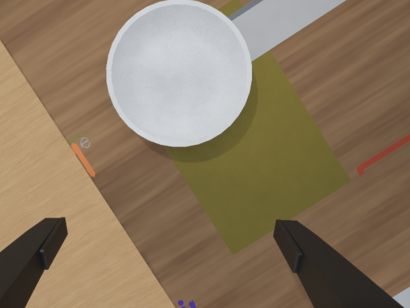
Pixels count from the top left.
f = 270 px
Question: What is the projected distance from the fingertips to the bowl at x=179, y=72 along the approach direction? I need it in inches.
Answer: Roughly 3.1 in.

